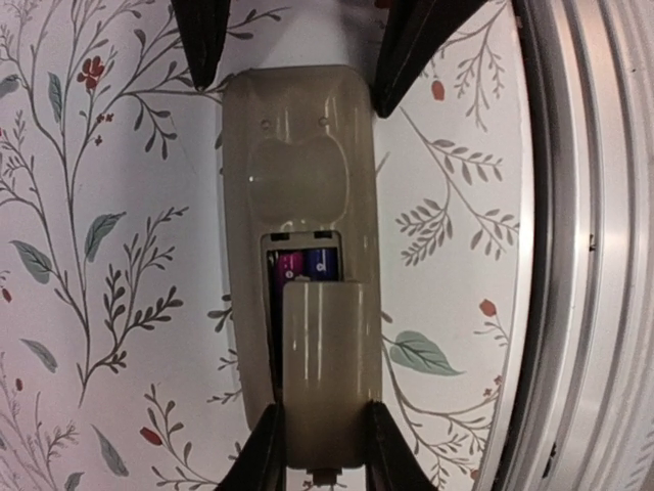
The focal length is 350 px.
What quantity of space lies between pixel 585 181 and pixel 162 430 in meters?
0.22

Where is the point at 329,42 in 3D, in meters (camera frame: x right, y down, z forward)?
(0.002, -0.076, 0.119)

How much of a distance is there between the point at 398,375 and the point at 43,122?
0.19 m

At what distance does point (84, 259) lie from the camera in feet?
0.40

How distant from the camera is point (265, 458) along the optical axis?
2.55 inches

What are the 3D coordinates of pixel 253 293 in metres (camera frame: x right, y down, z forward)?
(-0.021, 0.016, 0.103)

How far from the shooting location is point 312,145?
0.10 metres

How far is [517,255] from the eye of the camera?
12.6cm

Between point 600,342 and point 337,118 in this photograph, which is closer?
point 337,118

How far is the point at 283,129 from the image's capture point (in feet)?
0.33

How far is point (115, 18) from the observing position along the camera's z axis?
11.6 cm

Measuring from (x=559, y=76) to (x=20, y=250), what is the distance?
0.26 meters

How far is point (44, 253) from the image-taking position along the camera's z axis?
12.1 cm

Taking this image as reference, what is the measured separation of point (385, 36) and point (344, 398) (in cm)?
11.6

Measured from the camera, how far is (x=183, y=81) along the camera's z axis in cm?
11.9

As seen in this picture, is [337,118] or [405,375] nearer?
[337,118]

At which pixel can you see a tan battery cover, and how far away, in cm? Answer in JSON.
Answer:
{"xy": [322, 358], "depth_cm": 9.0}

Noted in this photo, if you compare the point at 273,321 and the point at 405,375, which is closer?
the point at 273,321
